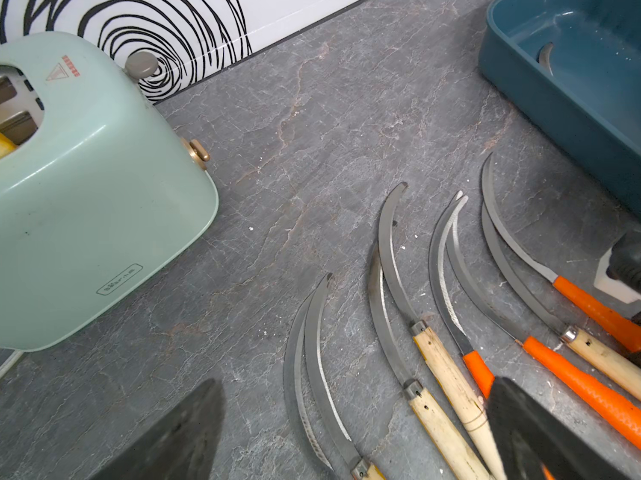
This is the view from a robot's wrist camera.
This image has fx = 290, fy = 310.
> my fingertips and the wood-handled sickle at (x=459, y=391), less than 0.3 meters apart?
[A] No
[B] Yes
B
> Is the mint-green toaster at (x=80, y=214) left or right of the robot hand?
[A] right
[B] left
B
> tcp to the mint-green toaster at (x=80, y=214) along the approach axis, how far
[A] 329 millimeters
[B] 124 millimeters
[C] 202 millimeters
B
